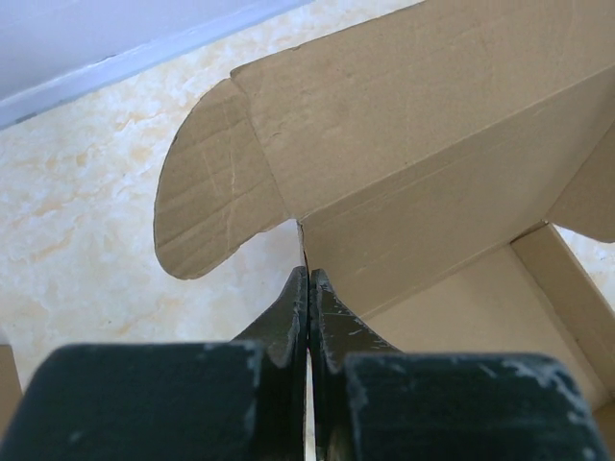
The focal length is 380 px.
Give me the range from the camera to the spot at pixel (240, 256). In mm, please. 420
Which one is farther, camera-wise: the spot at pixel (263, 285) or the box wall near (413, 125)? spot at pixel (263, 285)
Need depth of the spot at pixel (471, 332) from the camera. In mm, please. 376
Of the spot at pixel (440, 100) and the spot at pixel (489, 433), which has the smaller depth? spot at pixel (489, 433)
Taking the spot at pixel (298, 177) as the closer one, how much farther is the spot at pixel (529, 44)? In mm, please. 23
